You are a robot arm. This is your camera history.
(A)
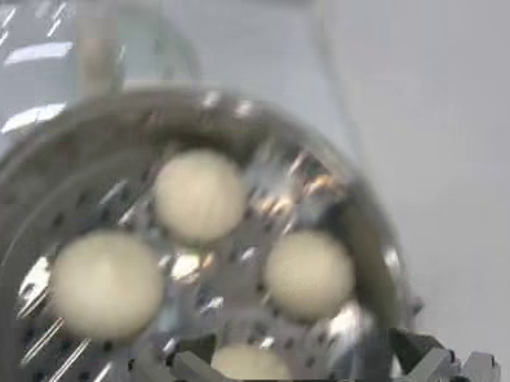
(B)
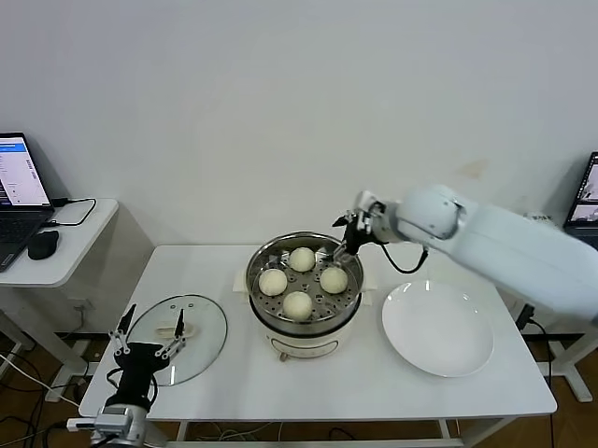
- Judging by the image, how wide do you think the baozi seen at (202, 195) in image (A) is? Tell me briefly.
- Something like 7.3 centimetres.
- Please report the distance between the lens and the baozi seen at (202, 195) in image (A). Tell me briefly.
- 32.6 centimetres.
